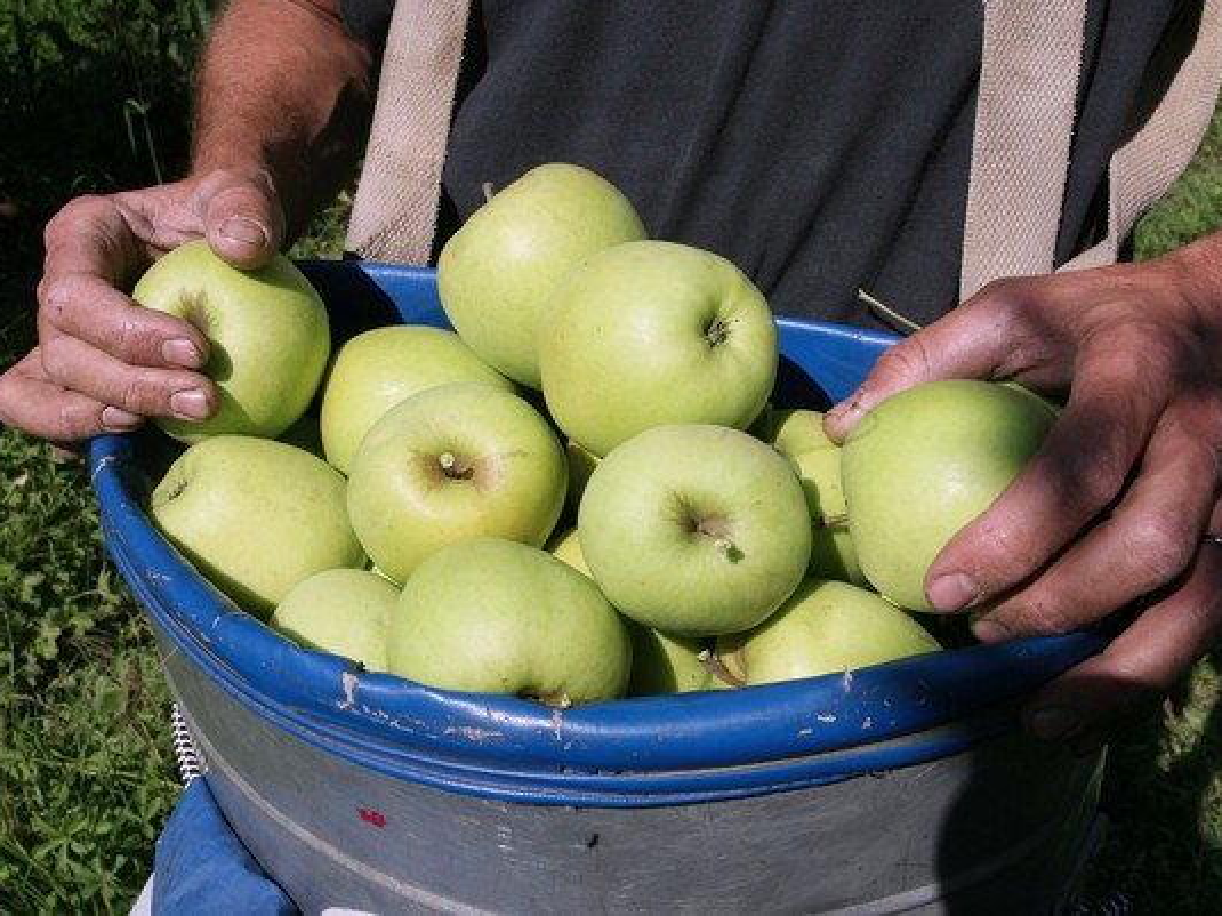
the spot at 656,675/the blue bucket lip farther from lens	the spot at 656,675
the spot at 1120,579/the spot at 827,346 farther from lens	the spot at 827,346
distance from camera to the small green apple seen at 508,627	0.710 m
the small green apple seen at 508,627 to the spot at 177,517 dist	0.166 m
